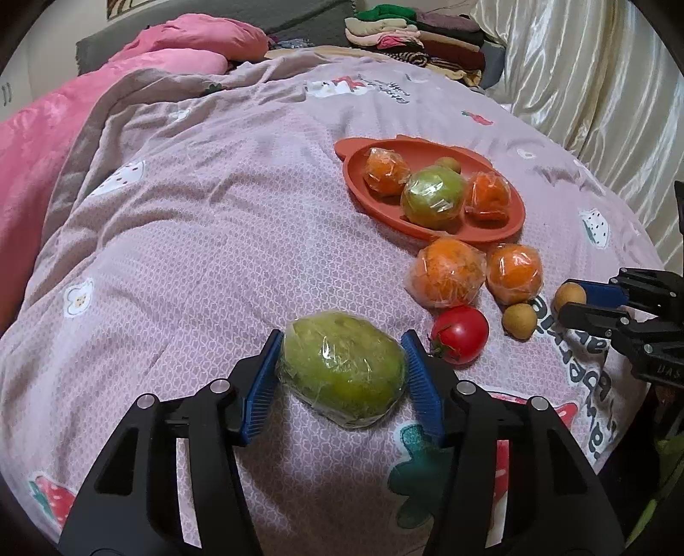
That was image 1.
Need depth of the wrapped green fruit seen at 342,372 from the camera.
Approximately 8.5 cm.
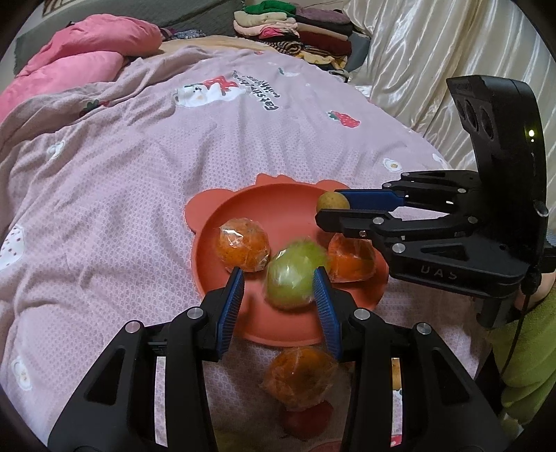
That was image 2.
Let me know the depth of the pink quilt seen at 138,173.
Approximately 16.8 cm.
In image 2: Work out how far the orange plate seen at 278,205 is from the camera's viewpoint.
Approximately 18.8 cm.
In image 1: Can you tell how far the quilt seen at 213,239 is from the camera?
Approximately 15.5 cm.
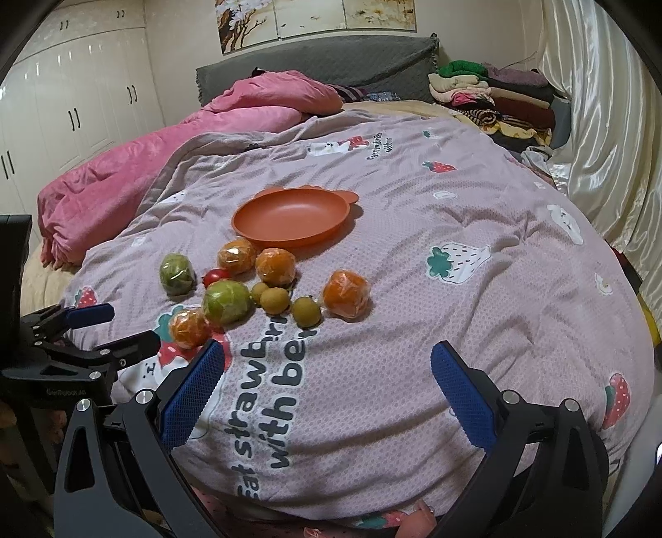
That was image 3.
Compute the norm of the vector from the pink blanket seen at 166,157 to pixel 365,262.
Approximately 52.5 cm.
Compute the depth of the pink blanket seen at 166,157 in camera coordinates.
Approximately 45.5 cm.
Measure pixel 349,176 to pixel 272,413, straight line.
Approximately 37.7 cm.
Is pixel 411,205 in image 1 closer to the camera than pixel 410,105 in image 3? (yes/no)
Yes.
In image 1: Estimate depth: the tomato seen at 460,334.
Approximately 11.5 cm.
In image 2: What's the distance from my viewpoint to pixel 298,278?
Approximately 12.5 cm.
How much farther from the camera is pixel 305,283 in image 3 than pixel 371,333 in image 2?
18.8 cm.
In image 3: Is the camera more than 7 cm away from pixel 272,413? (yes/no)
Yes.
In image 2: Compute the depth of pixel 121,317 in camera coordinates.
Approximately 10.6 cm.
